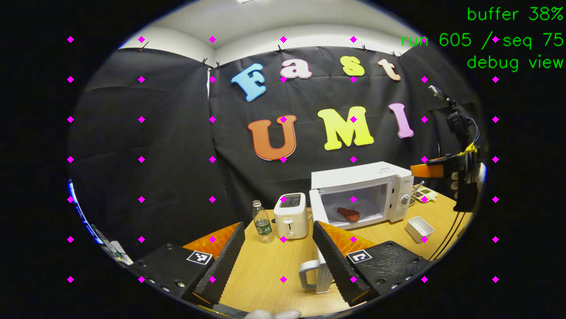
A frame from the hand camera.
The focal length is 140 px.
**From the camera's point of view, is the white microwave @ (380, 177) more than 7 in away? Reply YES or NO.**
YES

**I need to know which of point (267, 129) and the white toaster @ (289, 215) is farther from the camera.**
point (267, 129)

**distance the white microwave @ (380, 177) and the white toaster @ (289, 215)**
13.8 in

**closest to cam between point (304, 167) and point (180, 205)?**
point (180, 205)

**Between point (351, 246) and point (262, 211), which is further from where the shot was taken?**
point (262, 211)

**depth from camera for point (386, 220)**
16.6 in

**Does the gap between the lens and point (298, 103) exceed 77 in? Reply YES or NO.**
NO

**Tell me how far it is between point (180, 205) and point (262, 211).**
18.4 in

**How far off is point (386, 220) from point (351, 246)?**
22.0 in

